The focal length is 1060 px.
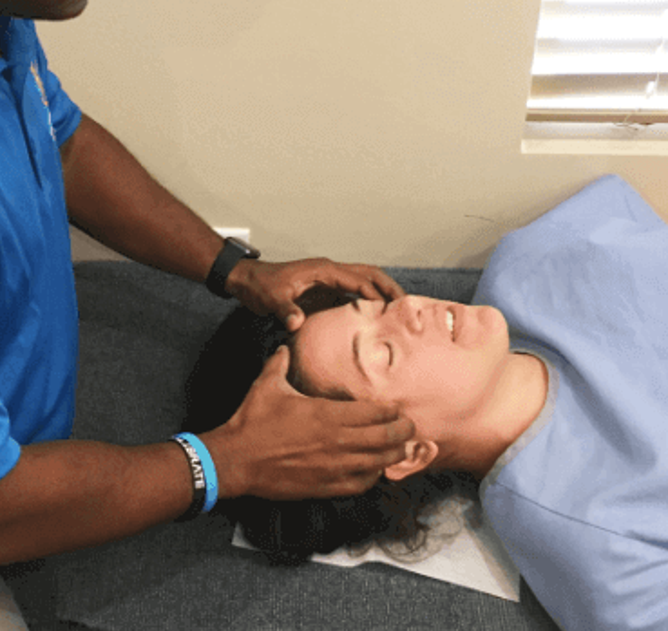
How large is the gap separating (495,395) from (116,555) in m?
0.61

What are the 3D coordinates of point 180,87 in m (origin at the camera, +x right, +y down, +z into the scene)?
(-0.27, -0.39, 1.79)

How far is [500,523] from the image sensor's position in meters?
1.58

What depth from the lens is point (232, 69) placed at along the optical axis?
1.77 meters

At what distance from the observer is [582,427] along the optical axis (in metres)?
1.61

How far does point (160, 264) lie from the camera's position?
177 cm

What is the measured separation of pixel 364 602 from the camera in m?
1.58

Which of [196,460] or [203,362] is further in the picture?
[203,362]

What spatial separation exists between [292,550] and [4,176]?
2.31ft

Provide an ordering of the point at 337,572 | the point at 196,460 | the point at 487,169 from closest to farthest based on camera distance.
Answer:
the point at 196,460
the point at 337,572
the point at 487,169

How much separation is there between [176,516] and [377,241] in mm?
829

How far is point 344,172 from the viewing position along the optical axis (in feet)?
6.28

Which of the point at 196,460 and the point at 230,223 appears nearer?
the point at 196,460

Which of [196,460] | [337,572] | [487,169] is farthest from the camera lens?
[487,169]

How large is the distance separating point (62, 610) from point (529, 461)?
69 cm

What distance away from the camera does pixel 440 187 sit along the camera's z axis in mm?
1940

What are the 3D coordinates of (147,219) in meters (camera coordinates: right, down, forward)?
(-0.31, -0.16, 1.72)

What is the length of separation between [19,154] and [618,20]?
107cm

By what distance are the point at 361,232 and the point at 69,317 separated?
0.69m

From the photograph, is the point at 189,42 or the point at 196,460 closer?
the point at 196,460

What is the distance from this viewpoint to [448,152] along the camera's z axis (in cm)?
189

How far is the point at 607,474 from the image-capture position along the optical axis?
5.06 ft

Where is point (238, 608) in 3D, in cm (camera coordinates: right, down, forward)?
(-14, 41, 156)
